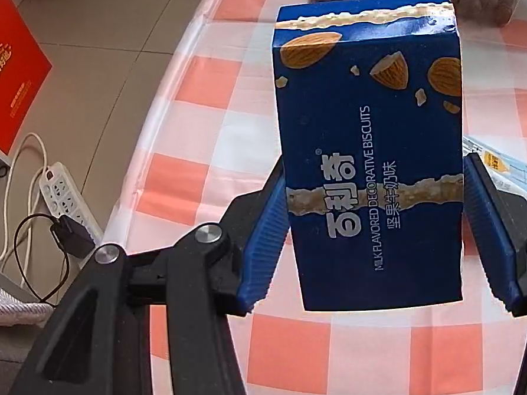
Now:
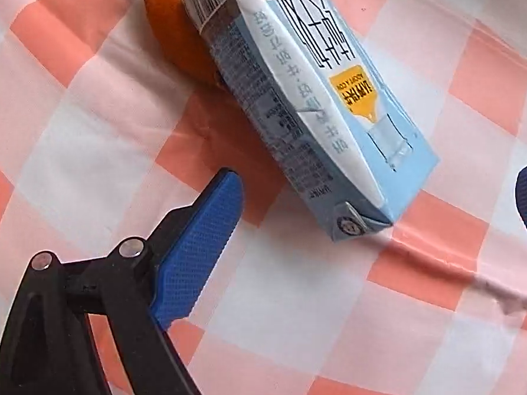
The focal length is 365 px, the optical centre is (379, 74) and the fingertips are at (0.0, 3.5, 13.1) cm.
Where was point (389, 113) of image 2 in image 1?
[510, 164]
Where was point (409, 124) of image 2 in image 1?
[520, 163]
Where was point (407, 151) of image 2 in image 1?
out of view
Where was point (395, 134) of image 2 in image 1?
[519, 171]
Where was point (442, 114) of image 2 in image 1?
out of view
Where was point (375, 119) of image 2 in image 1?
[509, 170]
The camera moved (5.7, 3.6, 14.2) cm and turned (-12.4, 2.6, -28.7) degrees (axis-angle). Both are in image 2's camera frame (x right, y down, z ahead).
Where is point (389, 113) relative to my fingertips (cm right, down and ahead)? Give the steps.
In image 1: (510, 164)
Lens distortion: too large to triangulate
Depth by eye ≈ 14.7 cm
Right of the camera = (x − centre x) × depth ÷ focal length = (389 − 379) × 14.7 ÷ 365 = 0.4 cm
Down from the camera = (y − centre y) × depth ÷ focal length = (113 − 74) × 14.7 ÷ 365 = 1.6 cm
Offset = (right, down, depth) − fingertips = (0.4, 1.6, 14.7) − (0.0, 3.5, 13.1) = (0.4, -1.9, 1.6) cm
Between the fingers? no
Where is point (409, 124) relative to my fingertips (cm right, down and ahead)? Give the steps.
In image 1: (520, 163)
Lens distortion: too large to triangulate
Depth by eye ≈ 15.4 cm
Right of the camera = (x − centre x) × depth ÷ focal length = (409 − 379) × 15.4 ÷ 365 = 1.3 cm
Down from the camera = (y − centre y) × depth ÷ focal length = (124 − 74) × 15.4 ÷ 365 = 2.1 cm
Offset = (right, down, depth) − fingertips = (1.3, 2.1, 15.4) − (0.0, 3.5, 13.1) = (1.3, -1.4, 2.3) cm
Between the fingers? no
